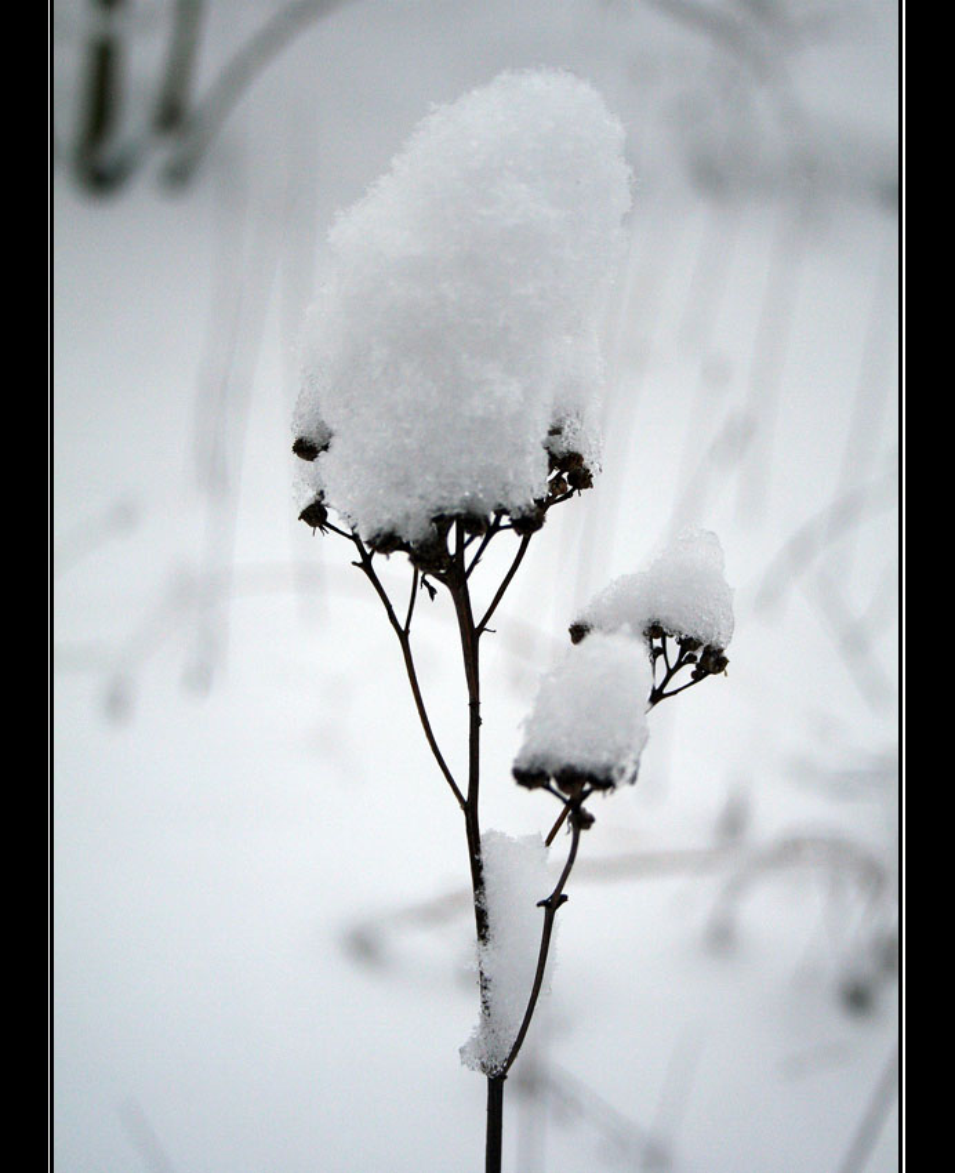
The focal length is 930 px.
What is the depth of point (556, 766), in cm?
15.9
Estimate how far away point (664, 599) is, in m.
0.197
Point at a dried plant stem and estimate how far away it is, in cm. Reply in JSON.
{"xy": [471, 796], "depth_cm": 17.8}
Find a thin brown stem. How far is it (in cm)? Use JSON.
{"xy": [547, 933], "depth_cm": 18.3}
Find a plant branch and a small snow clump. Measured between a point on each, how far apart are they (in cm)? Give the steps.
Plant branch: pixel (407, 663), depth: about 18.4 cm
Small snow clump: pixel (468, 313), depth: about 17.4 cm
Offset across the image: about 6.7 cm
Depth offset = 18.4 - 17.4 = 1.0 cm
Total distance = sqrt(offset across the image^2 + depth offset^2) = sqrt(6.7^2 + 1.0^2) = 6.8 cm
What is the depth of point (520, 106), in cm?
18.2
